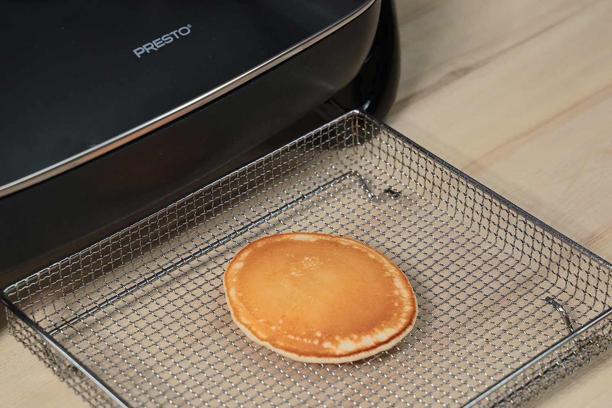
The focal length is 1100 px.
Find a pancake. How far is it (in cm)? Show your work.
Location: (319, 297)
Endpoints: (223, 280), (416, 313)
Apparent span = √((416 − 223)² + (313 − 280)²) = 196 px
Actual span ≈ 11.0 cm
Depth = focal length × actual span / apparent span = 1100 × 11.0 / 196 = 61.7 cm
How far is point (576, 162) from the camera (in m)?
0.75
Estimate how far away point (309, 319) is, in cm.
60.3
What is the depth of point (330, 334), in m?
0.59
